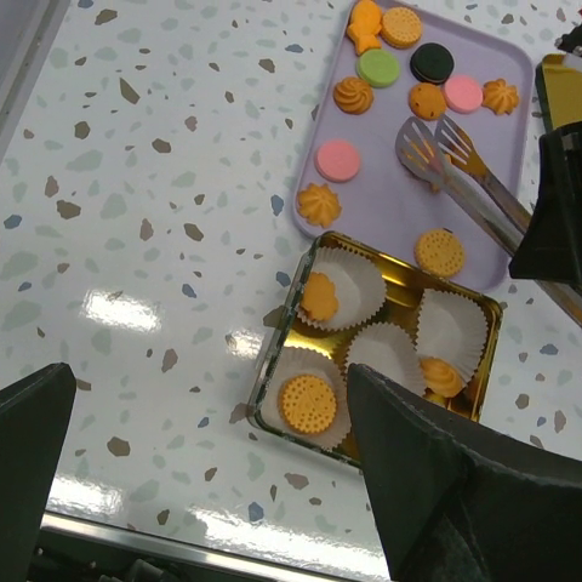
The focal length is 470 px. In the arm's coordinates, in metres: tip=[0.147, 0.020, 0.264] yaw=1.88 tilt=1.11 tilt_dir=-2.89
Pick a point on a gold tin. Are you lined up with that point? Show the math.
Gold tin: at (405, 279)
Where the gripper would land if lowered straight down: (185, 403)
Gap right in the image ≈ 0.188 m
Gap up in the image ≈ 0.105 m
Image right, in the arm's axes = (cos(yaw), sin(yaw)) = (cos(1.88), sin(1.88)) = (-0.304, 0.953)
Image up, in the arm's axes = (-sin(yaw), cos(yaw)) = (-0.953, -0.304)
Move = gap right × image right + gap up × image up = 0.188 × (-0.304, 0.953) + 0.105 × (-0.953, -0.304) = (-0.157, 0.147) m
Goal = tip + move = (0.147, 0.020) + (-0.157, 0.147) = (-0.010, 0.167) m
Length of the move = √((-0.157)² + 0.147²) = 0.215 m
Lined up (within 0.02 m)? 0.215 ≥ 0.02, so no
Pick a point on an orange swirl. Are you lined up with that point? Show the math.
Orange swirl: at (354, 96)
Where the gripper would land if lowered straight down: (185, 403)
Gap right in the image ≈ 0.162 m
Gap up in the image ≈ 0.303 m
Image right, in the arm's axes = (cos(yaw), sin(yaw)) = (cos(1.88), sin(1.88)) = (-0.304, 0.953)
Image up, in the arm's axes = (-sin(yaw), cos(yaw)) = (-0.953, -0.304)
Move = gap right × image right + gap up × image up = 0.162 × (-0.304, 0.953) + 0.303 × (-0.953, -0.304) = (-0.338, 0.062) m
Goal = tip + move = (0.147, 0.020) + (-0.338, 0.062) = (-0.191, 0.082) m
Length of the move = √((-0.338)² + 0.062²) = 0.344 m
Lined up (within 0.02 m)? 0.344 ≥ 0.02, so no
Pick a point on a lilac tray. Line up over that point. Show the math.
Lilac tray: at (389, 209)
Where the gripper would land if lowered straight down: (185, 403)
Gap right in the image ≈ 0.194 m
Gap up in the image ≈ 0.186 m
Image right, in the arm's axes = (cos(yaw), sin(yaw)) = (cos(1.88), sin(1.88)) = (-0.304, 0.953)
Image up, in the arm's axes = (-sin(yaw), cos(yaw)) = (-0.953, -0.304)
Move = gap right × image right + gap up × image up = 0.194 × (-0.304, 0.953) + 0.186 × (-0.953, -0.304) = (-0.236, 0.128) m
Goal = tip + move = (0.147, 0.020) + (-0.236, 0.128) = (-0.089, 0.148) m
Length of the move = √((-0.236)² + 0.128²) = 0.268 m
Lined up to begin with (within 0.02 m)? 0.268 ≥ 0.02, so no
